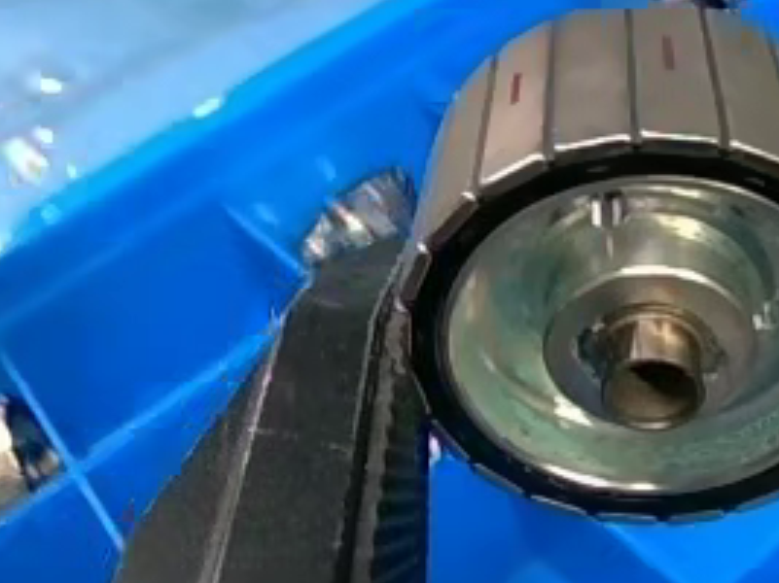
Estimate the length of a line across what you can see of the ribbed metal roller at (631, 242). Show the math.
True size ≈ 3.9 cm
Edge pixels: (554, 20), (724, 507)
Size in the image = √((724 − 554)² + (507 − 20)²) = 516 px
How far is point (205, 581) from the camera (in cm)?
6.0
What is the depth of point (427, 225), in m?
0.080
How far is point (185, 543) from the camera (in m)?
0.063
